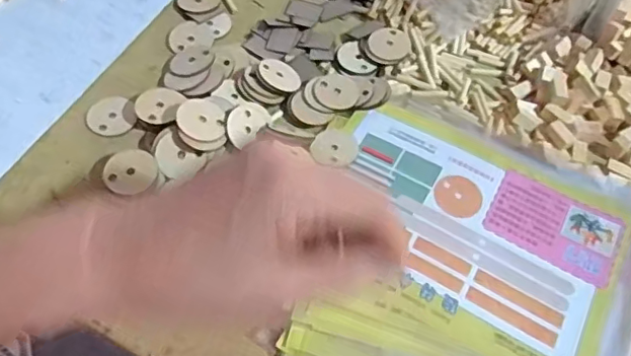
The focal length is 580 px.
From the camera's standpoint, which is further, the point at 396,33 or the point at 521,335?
the point at 396,33

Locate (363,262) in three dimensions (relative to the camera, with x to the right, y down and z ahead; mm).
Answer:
(21, 37, 254)

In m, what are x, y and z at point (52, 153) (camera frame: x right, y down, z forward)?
(-0.185, -0.017, 0.411)

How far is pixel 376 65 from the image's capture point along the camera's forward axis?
46.8 centimetres

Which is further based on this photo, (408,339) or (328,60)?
(328,60)

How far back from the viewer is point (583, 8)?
1.543 feet

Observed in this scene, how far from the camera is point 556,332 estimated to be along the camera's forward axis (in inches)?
14.09

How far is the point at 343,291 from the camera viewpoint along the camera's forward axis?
0.842 feet

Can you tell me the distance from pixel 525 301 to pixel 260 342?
0.169 metres

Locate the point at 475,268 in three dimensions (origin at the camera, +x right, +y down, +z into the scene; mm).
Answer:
(105, 59, 377)

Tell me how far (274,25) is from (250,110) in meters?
0.099

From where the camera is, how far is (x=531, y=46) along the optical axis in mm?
486

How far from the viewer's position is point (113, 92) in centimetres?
44.2

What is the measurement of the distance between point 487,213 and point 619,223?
0.091 m

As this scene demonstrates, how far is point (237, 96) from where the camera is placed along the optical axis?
43.2 centimetres

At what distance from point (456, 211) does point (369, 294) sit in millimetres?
88

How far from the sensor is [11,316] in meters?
0.233

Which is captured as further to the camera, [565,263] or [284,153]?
[565,263]

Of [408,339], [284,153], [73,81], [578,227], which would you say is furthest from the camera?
[73,81]

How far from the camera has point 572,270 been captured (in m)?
0.378

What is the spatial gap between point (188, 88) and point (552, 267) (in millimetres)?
284

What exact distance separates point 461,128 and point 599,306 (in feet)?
0.518

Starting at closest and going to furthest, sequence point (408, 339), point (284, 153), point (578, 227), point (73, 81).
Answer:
point (284, 153) < point (408, 339) < point (578, 227) < point (73, 81)
